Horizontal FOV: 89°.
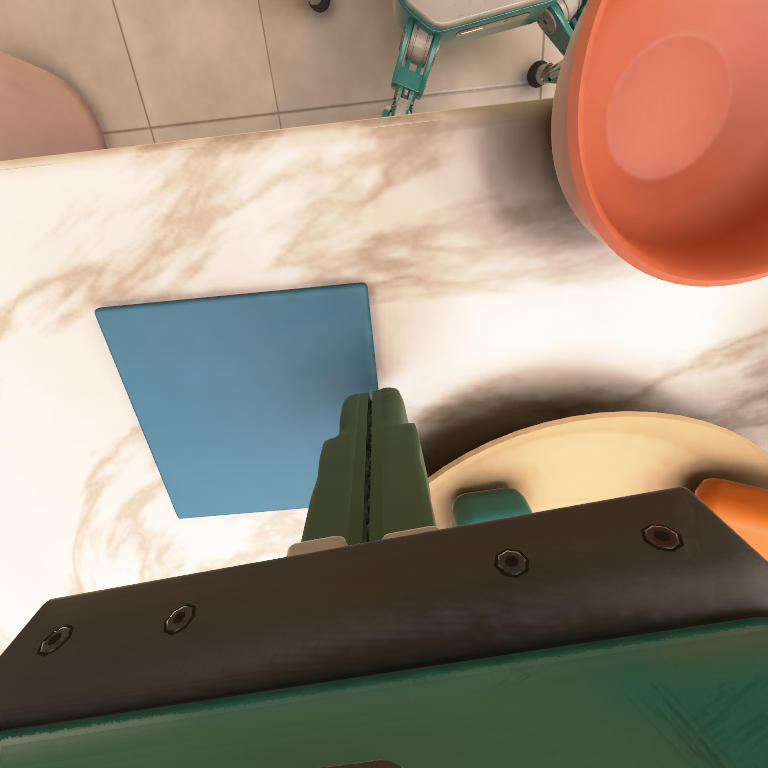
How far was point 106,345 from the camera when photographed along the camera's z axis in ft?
0.539

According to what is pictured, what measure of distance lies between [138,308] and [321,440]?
92mm

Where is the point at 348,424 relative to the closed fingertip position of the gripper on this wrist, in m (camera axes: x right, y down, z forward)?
(-0.009, 0.002, -0.024)

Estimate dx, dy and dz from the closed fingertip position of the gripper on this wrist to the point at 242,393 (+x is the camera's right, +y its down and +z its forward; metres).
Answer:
(-0.059, -0.007, 0.017)

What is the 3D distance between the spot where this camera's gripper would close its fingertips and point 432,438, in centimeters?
4.6

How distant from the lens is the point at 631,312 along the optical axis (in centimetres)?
16.3

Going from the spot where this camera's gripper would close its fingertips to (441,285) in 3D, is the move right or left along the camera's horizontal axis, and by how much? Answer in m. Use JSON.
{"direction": "right", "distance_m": 0.026}

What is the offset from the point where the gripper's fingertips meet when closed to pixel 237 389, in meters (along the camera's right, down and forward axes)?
(-0.061, -0.009, 0.016)

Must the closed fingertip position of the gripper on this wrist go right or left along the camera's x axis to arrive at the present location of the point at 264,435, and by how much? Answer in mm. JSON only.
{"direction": "left", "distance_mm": 52}

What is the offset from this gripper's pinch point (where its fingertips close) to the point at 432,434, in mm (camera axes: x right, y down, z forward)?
(26, 13, 33)

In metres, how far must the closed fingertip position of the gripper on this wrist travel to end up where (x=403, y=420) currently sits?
0.026

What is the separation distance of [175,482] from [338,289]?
0.125m

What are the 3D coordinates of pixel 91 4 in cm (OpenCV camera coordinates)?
(-60.8, -78.8, 80.3)

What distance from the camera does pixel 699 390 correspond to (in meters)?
0.179

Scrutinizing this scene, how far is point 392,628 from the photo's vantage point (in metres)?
0.050

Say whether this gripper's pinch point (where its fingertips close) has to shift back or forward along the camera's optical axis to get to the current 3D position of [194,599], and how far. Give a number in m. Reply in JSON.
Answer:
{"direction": "back", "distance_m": 0.091}

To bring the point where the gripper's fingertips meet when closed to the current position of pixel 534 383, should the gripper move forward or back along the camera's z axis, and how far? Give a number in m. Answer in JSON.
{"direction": "forward", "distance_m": 0.023}

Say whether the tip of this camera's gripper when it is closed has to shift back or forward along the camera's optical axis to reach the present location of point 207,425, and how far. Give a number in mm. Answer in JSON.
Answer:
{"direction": "forward", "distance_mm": 23}

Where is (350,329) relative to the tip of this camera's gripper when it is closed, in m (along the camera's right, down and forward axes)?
(-0.011, -0.034, 0.006)
